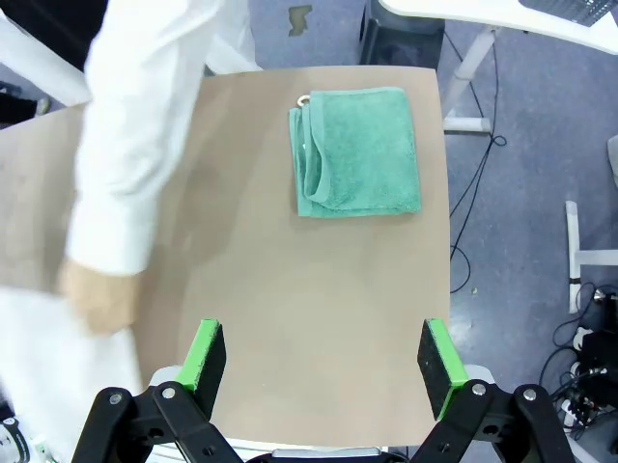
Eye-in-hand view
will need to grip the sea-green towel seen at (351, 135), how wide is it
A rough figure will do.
About 17 cm.
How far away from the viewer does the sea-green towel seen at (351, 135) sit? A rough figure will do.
About 48 cm.
